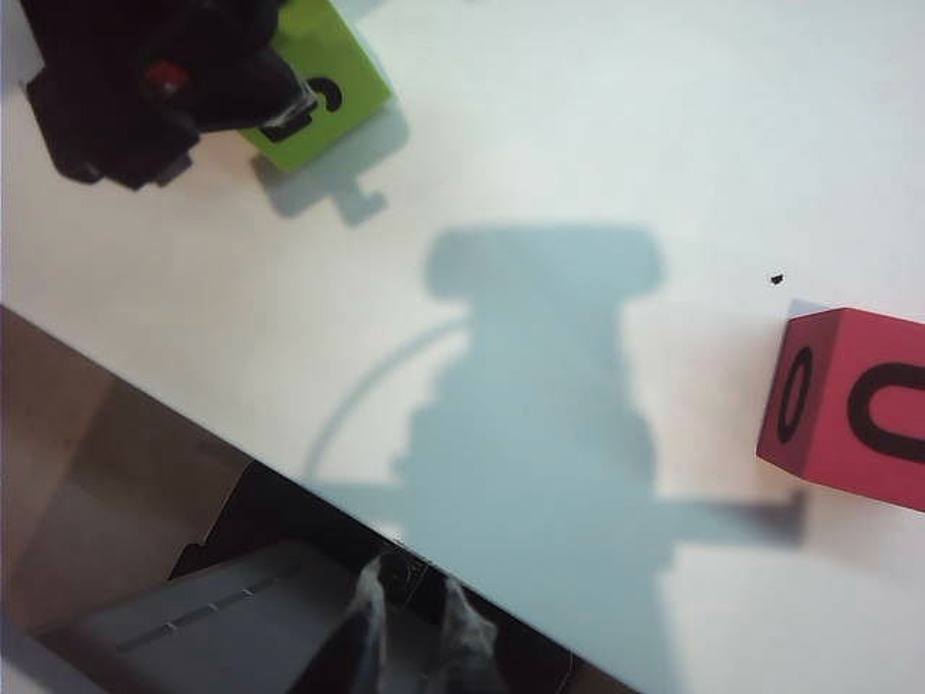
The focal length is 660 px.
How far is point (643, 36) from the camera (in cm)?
24.4
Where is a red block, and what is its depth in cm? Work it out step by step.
Location: (843, 427)
Opposite edges: (838, 487), (879, 316)
Span in pixels = √((879 - 838)² + (487 - 316)²) = 176 px
Real span ≈ 4.9 cm
Distance = focal length × real span / span in pixels = 660 × 4.9 / 176 = 18.4 cm
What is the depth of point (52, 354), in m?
1.140
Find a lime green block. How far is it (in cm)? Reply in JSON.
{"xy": [312, 39], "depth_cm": 21.3}
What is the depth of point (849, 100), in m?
0.232
